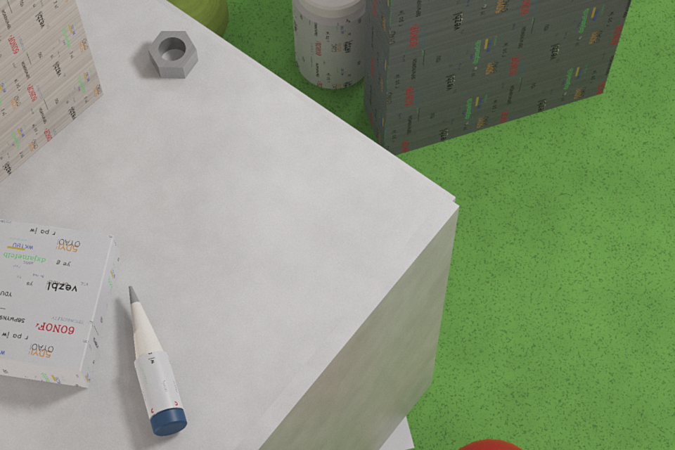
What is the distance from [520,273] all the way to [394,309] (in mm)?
333

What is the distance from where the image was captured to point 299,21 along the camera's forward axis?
1197 mm

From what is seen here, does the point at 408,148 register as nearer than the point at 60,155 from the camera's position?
No

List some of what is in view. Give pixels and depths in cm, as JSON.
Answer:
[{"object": "marker", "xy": [155, 375], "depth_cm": 80.8}]

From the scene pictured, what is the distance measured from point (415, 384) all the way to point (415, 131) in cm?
22.7

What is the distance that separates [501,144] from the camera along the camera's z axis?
125.0 centimetres

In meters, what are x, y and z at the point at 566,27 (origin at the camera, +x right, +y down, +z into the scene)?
(0.176, -0.152, 1.145)

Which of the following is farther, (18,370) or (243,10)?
(243,10)

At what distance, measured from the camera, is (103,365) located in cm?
83.1

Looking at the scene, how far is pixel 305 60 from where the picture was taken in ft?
4.08

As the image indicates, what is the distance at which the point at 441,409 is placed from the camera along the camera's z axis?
115.2 cm

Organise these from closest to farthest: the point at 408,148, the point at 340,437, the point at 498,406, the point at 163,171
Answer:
the point at 163,171 → the point at 340,437 → the point at 498,406 → the point at 408,148

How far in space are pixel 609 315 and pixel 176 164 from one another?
1.468 feet

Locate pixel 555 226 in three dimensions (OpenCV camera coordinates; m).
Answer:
(0.178, 0.001, 1.218)

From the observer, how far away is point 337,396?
89.7 centimetres

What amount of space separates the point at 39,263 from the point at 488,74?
1.536ft

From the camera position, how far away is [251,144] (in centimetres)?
88.9

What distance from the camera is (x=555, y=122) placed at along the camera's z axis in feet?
4.13
